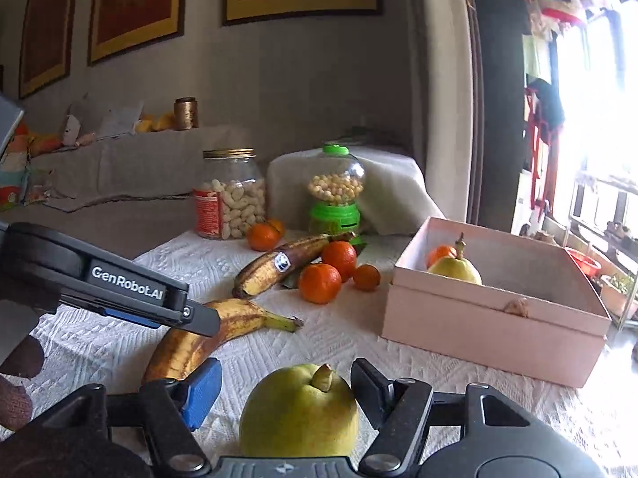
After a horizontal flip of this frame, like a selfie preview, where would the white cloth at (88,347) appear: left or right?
Right
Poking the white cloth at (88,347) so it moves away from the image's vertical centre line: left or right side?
Right
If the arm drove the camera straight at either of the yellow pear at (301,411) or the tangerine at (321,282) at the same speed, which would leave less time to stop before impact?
The yellow pear
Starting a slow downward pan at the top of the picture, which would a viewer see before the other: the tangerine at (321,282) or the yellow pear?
The tangerine
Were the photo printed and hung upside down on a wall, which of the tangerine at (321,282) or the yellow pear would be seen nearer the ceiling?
The yellow pear
